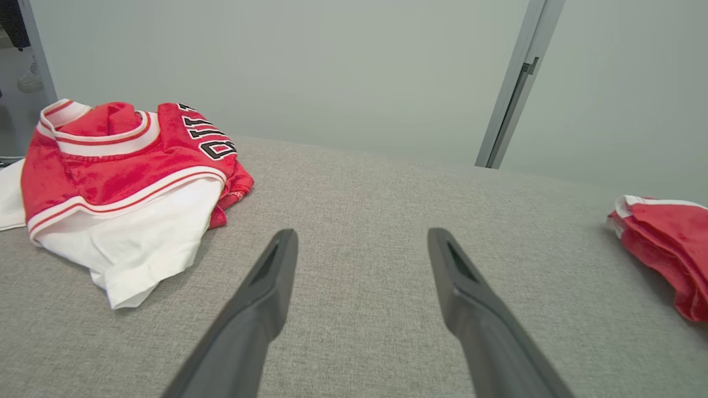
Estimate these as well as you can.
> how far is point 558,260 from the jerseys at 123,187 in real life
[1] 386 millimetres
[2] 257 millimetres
[1] 386 millimetres
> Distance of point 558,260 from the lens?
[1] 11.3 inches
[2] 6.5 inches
[1] 11.3 inches
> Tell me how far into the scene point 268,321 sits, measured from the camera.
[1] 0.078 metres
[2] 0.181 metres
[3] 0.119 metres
[1] 0.078 metres
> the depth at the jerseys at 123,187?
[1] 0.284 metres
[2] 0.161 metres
[1] 0.284 metres
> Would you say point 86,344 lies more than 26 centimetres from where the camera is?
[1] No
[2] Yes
[1] No
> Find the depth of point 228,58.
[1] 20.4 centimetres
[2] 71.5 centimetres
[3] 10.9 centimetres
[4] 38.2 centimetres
[2] 71.5 centimetres
